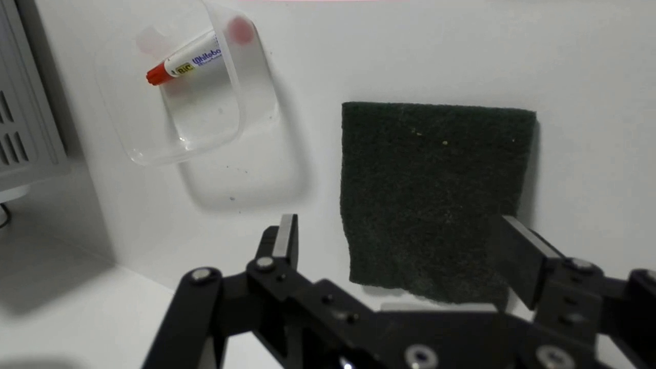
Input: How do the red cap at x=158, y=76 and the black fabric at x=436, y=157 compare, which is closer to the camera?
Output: black fabric
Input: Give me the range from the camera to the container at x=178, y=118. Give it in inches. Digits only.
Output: 15.0
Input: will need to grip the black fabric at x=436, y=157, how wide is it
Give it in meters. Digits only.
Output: 0.119
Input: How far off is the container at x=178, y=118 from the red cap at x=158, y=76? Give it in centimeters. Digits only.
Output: 4.6
